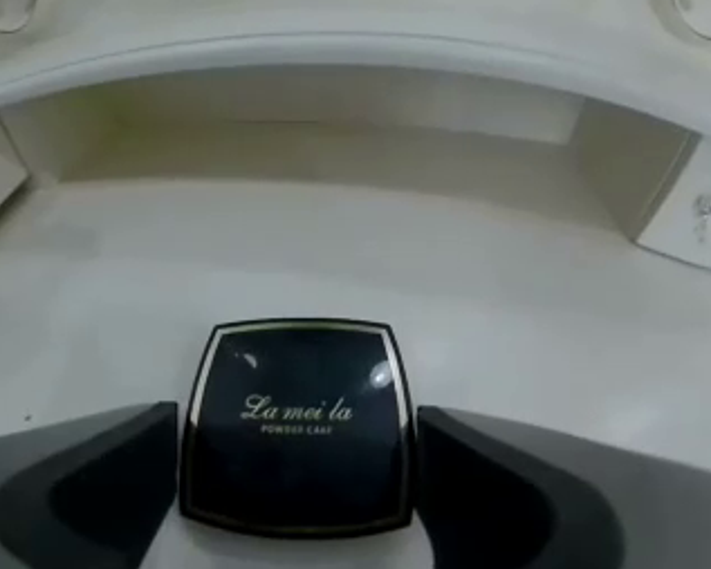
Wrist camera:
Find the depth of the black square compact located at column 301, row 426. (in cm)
9.3 centimeters.
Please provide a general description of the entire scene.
A dark, glossy powder compact with a light metallic trim lies on a white surface between the two dark jaws of a gripper. Behind it is a white piece of furniture with an open recess beneath a curved edge.
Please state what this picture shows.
The picture shows a gripper with its jaws on either side of a dark cosmetic compact on a white furniture surface.
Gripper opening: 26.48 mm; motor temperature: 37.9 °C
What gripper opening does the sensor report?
The reported gripper opening is 26.48 mm.
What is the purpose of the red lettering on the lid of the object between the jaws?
The lettering is pale gold, not red.
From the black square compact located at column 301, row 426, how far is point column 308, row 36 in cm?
13.1 centimeters.
